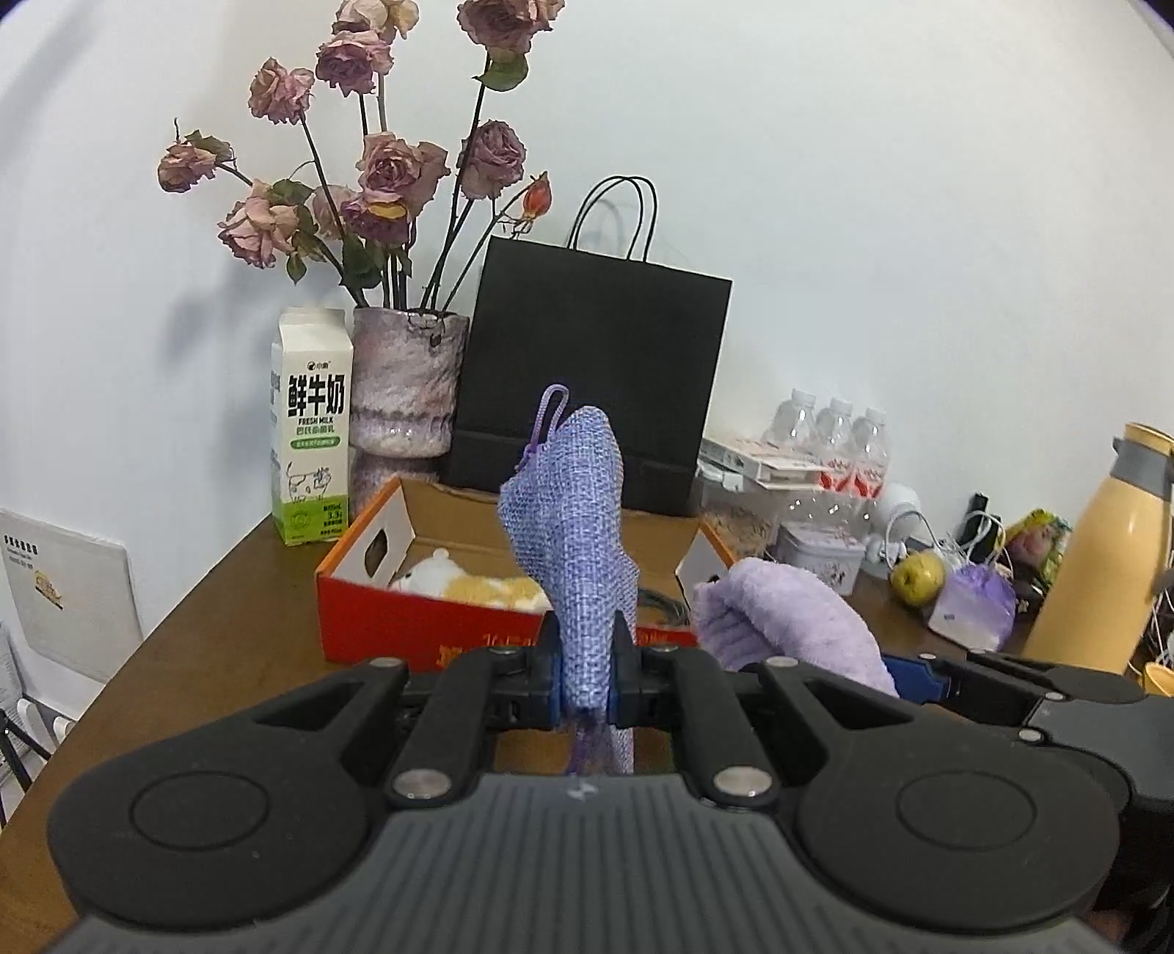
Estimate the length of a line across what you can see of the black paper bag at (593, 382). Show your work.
True span ≈ 25.2 cm
Opposite edges: (464, 357), (707, 405)
Apparent span = √((707 - 464)² + (405 - 357)²) = 248 px
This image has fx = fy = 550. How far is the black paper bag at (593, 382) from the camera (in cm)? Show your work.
Distance from the camera = focal length × true span / apparent span = 550 × 25.2 / 248 = 55.9 cm
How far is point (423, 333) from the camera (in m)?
0.50
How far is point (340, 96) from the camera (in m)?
0.51
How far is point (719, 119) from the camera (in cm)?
56.4
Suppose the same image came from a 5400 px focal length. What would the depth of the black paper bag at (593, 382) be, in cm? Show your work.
Distance from the camera = focal length × true span / apparent span = 5400 × 25.2 / 248 = 548.7 cm
